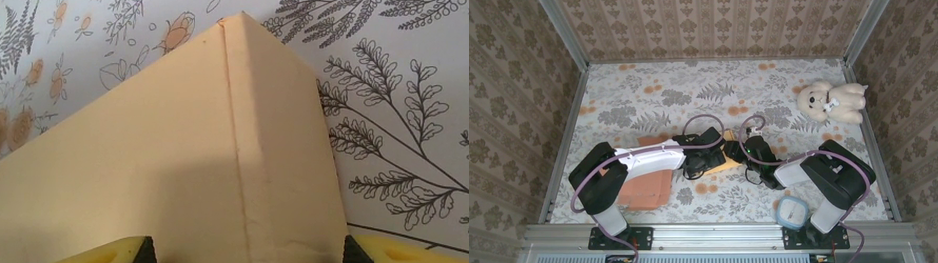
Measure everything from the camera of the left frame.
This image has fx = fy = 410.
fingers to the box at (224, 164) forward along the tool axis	8 millimetres
